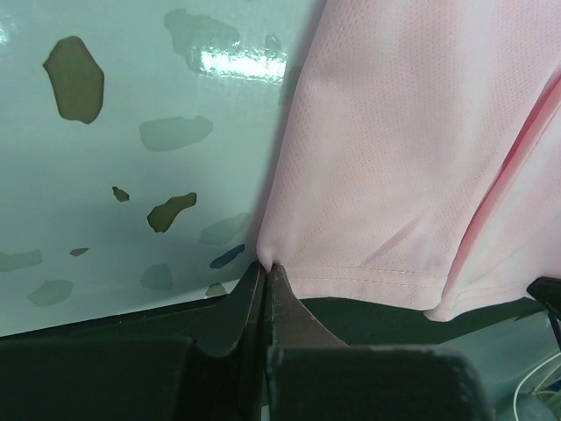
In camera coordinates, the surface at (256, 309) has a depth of 0.09 m.
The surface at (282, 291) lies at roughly 0.11 m from the camera.
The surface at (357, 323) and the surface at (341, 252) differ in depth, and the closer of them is the surface at (341, 252).
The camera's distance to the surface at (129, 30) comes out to 0.08 m.
